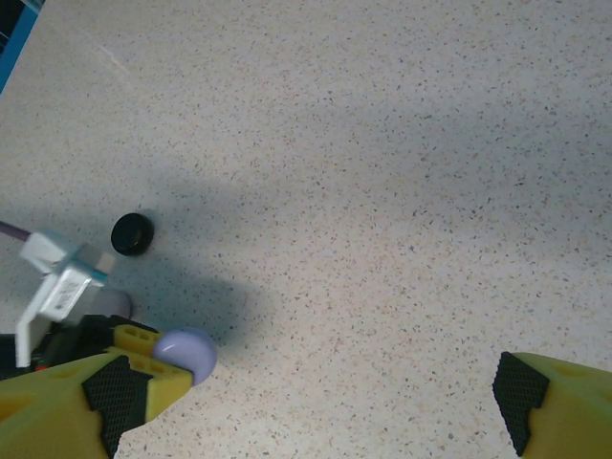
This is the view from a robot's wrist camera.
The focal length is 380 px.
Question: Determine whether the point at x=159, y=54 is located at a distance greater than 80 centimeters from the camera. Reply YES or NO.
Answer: NO

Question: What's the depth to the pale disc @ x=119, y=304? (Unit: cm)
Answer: approximately 39.1 centimeters

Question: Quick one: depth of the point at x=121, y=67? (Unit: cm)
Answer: approximately 53.8 centimeters

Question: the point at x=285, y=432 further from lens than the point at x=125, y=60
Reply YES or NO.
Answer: NO

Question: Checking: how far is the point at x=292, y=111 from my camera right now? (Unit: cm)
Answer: approximately 40.8 centimeters

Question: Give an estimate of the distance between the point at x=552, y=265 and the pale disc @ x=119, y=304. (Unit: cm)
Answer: approximately 40.2 centimeters

